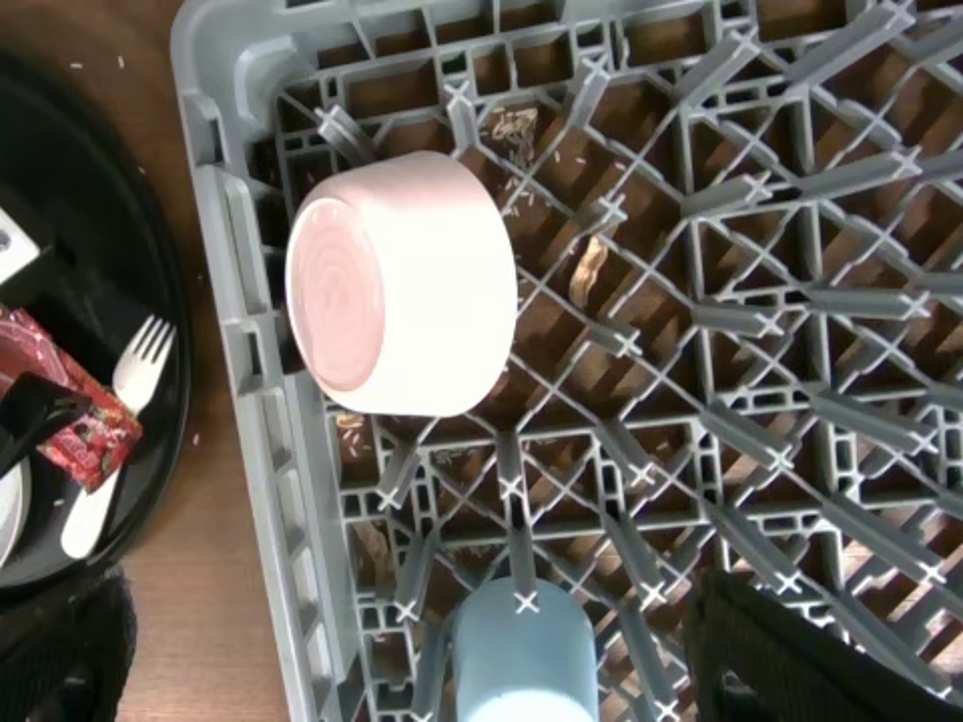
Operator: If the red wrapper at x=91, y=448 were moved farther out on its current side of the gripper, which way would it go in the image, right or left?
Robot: left
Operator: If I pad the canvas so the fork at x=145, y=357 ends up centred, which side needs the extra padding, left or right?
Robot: left
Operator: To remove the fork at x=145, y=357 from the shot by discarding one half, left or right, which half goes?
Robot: left
